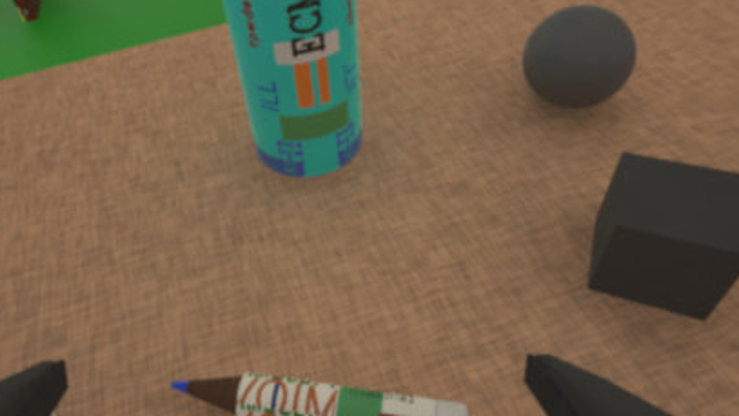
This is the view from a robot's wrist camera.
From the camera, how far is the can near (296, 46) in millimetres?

247 millimeters

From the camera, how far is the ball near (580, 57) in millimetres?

310 millimeters

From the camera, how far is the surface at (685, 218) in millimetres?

234 millimeters

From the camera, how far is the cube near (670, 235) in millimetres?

229 millimeters

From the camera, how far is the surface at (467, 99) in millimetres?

363 millimeters

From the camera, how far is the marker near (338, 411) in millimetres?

209 millimeters

